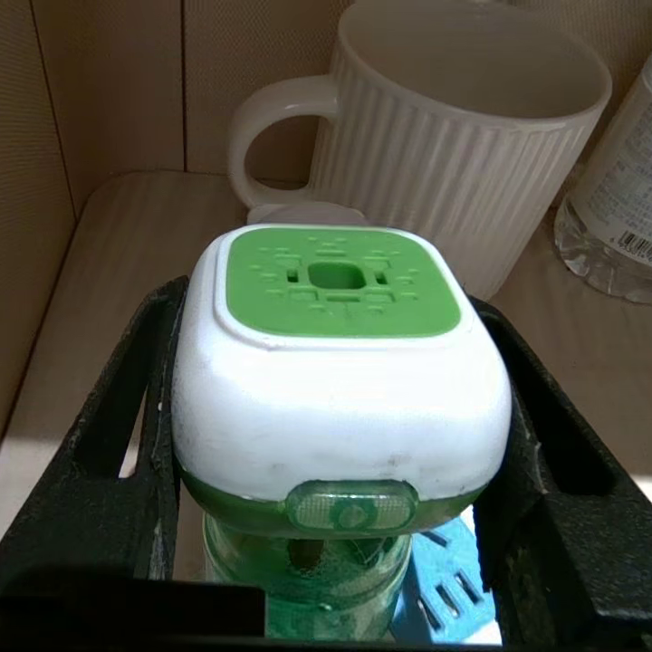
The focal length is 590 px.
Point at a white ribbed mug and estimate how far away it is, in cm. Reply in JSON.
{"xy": [462, 78], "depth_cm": 26.0}
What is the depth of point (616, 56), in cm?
25.4
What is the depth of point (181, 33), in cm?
25.0
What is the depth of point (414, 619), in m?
0.147
